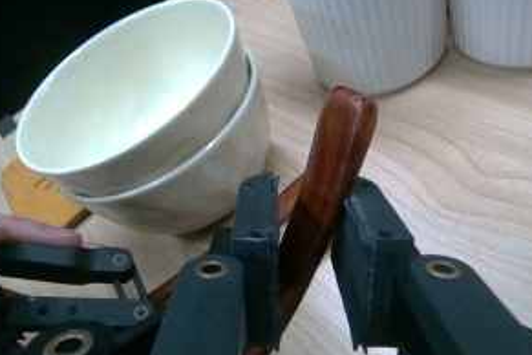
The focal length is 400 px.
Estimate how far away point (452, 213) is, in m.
0.178
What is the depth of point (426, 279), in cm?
6.6
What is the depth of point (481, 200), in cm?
17.6
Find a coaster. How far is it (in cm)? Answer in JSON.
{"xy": [37, 200], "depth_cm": 30.6}
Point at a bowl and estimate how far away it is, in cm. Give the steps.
Location: (181, 202)
Edges: (118, 222), (266, 111)
Span in the image = sqrt((266 - 118)**2 + (222 - 111)**2) = 185 px
Actual span ~ 9.0 cm
Distance = focal length * actual span / span in the image = 400 * 9.0 / 185 = 19.5 cm
